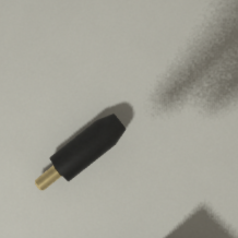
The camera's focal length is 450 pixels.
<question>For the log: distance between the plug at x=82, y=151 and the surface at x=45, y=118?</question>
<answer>About 0.022 m</answer>
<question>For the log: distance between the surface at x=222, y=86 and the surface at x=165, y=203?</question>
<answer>About 0.053 m</answer>
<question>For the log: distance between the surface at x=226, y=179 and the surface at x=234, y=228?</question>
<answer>About 0.021 m</answer>
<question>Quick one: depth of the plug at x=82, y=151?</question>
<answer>About 0.169 m</answer>
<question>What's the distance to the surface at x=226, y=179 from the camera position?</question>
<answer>About 0.188 m</answer>
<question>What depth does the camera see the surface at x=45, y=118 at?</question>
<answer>About 0.178 m</answer>
